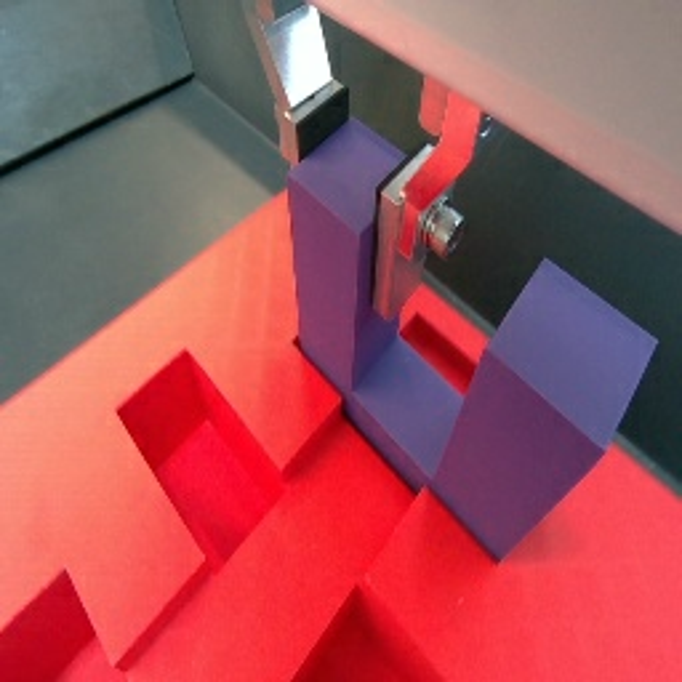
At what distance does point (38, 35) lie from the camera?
0.33 m

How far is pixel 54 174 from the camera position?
12.68 inches

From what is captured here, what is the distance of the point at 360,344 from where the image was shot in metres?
0.16

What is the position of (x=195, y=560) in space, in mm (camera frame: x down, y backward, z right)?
(55, -138, -46)

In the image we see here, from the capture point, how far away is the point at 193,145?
1.134 ft

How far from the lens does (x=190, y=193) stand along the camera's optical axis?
31.5 centimetres

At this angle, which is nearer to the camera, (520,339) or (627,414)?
(520,339)

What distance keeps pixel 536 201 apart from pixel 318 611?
0.627 ft

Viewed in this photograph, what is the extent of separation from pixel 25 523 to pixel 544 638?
17.5 centimetres

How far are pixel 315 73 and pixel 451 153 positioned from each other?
55 mm

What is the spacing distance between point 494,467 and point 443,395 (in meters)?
0.05

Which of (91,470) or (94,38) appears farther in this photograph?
(94,38)

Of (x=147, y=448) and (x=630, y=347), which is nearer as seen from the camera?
(x=630, y=347)

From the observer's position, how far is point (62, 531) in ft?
0.47

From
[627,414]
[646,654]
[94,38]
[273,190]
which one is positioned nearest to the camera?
[646,654]

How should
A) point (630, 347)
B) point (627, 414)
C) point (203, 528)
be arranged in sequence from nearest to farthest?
point (630, 347) < point (203, 528) < point (627, 414)

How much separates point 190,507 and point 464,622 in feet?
0.41

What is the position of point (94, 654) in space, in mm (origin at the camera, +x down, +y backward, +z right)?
(93, -163, -95)

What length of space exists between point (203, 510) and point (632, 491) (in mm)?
177

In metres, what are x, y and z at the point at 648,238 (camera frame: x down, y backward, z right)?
(-0.036, -0.195, 0.150)

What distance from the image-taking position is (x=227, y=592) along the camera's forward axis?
0.14 m

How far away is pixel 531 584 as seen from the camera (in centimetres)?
13.7

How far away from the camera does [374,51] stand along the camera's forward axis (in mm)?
267
